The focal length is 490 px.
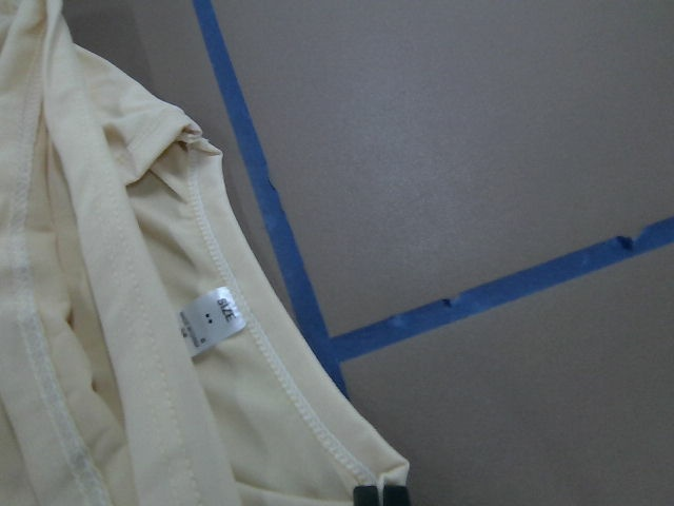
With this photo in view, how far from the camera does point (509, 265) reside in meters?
0.19

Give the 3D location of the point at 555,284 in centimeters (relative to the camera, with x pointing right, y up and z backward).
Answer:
(8.4, -1.3, -18.8)

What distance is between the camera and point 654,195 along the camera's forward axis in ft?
0.66

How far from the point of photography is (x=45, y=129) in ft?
0.73

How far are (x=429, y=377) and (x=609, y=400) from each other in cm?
6.1

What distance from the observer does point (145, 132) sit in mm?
217

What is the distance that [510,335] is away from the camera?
0.594 feet

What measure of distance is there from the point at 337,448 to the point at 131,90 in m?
0.19

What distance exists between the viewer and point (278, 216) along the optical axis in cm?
21.2

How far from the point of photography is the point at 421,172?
216mm

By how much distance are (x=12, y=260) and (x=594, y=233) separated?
9.20 inches

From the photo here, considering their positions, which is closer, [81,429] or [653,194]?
[81,429]

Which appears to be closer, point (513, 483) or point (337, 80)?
point (513, 483)

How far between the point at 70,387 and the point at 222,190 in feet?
0.32

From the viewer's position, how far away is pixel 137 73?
25.6cm

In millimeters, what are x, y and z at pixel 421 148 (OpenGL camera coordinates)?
(38, 47, -222)

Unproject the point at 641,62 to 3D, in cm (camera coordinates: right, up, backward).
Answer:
(14.6, 9.1, -23.3)

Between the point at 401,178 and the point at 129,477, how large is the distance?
6.12 inches

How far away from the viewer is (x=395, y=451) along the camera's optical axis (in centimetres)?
16.0

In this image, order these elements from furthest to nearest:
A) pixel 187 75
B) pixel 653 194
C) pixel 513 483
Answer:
1. pixel 187 75
2. pixel 653 194
3. pixel 513 483

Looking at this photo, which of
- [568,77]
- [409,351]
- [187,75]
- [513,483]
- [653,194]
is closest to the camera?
[513,483]

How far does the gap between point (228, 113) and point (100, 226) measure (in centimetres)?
8.6
